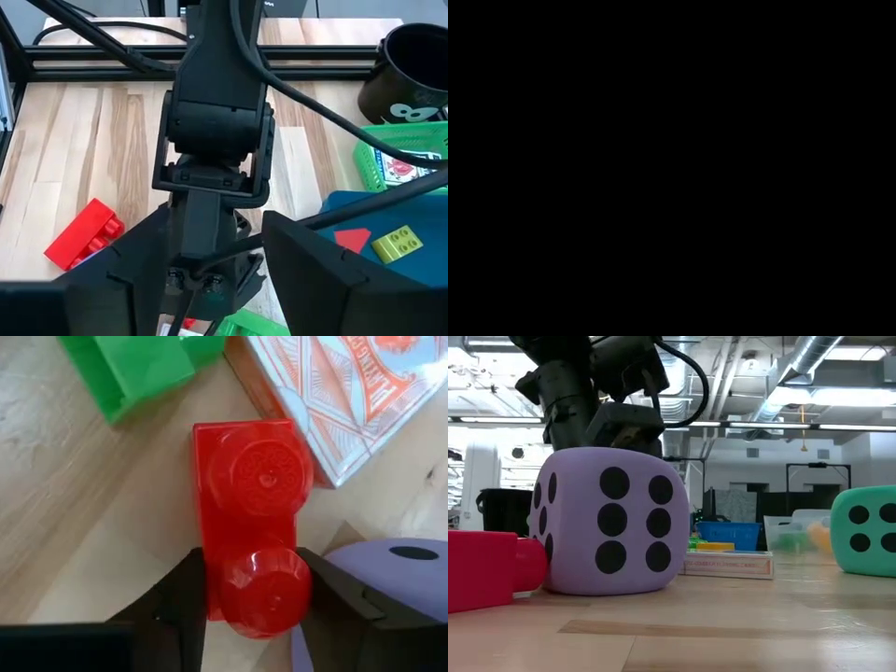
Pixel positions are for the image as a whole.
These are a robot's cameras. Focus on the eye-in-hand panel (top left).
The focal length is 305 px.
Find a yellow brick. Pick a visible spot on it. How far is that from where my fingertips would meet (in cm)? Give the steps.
Where the fingertips would meet: pixel (218, 221), depth ≈ 10.9 cm
Yellow brick: pixel (396, 243), depth ≈ 40.6 cm
Forward = object depth - fingertip depth = 40.6 - 10.9 = 29.7 cm
Right of the fingertips ≈ 26.9 cm
Down from the fingertips ≈ 8.3 cm
Distance = √(forward² + right² + down²) = √(29.7² + 26.9² + 8.3²) = 40.9 cm
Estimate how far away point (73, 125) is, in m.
0.514
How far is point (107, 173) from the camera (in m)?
0.473
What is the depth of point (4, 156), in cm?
48.3
